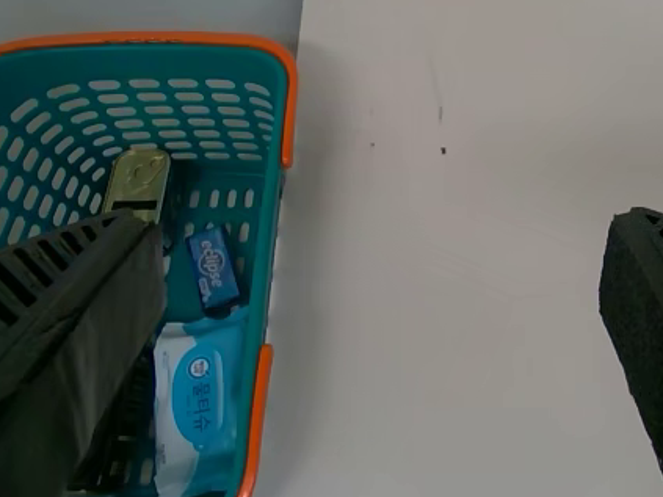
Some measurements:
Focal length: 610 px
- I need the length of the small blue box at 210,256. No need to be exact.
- 8 centimeters
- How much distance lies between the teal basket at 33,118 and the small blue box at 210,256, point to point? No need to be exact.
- 19 centimeters
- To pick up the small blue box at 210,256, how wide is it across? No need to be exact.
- 4 centimeters
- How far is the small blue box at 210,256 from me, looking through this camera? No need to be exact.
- 58 centimeters
